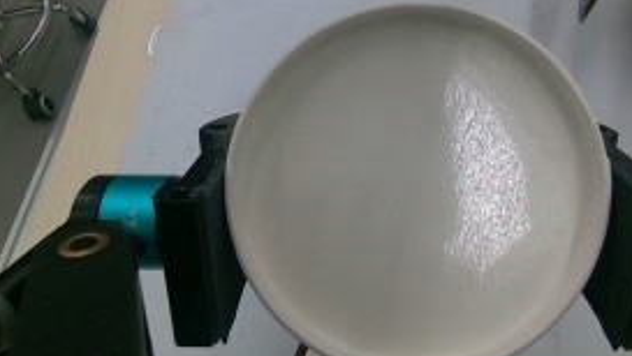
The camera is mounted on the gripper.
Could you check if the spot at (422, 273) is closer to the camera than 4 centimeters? No
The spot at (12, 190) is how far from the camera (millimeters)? I'd estimate 1226 millimeters.
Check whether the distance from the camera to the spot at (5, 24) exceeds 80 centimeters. Yes
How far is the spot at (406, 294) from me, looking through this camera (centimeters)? 7.9 centimeters from the camera.
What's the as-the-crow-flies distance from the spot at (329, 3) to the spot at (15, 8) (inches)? Just about 47.3 inches.
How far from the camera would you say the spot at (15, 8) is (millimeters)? Approximately 1318 millimeters.
